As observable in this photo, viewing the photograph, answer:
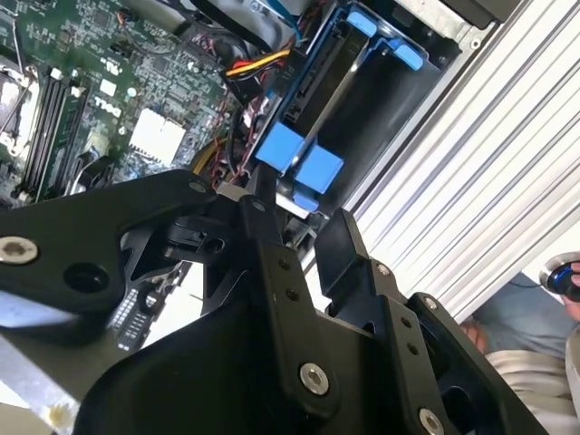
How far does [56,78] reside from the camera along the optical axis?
1.058ft

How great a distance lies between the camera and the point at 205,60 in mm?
324

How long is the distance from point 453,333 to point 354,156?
0.18 m

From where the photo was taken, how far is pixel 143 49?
322 mm

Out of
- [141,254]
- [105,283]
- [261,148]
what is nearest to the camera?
[105,283]

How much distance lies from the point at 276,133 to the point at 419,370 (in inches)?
6.52

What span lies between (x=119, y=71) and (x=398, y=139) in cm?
27.2

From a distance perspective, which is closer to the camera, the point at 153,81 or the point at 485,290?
the point at 153,81

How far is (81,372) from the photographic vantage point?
0.06 metres

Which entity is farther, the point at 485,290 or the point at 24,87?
the point at 485,290

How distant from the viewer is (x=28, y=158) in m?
0.37

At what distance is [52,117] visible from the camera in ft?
1.15

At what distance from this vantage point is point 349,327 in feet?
0.30

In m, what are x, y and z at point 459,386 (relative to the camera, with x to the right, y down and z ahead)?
(0.045, 0.044, 0.093)

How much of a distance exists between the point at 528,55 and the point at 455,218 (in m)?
0.18

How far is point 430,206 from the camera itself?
413 millimetres

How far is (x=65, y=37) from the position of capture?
32.0 cm

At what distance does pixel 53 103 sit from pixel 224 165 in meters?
0.19

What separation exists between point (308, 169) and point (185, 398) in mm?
180

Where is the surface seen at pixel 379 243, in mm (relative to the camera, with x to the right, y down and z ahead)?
(110, 32, 439)

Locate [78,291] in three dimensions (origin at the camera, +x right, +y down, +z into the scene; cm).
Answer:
(-3.9, 1.4, 6.6)

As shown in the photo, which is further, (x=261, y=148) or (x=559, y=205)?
(x=559, y=205)

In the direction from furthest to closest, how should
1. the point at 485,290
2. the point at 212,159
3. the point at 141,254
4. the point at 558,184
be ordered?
the point at 485,290
the point at 558,184
the point at 212,159
the point at 141,254
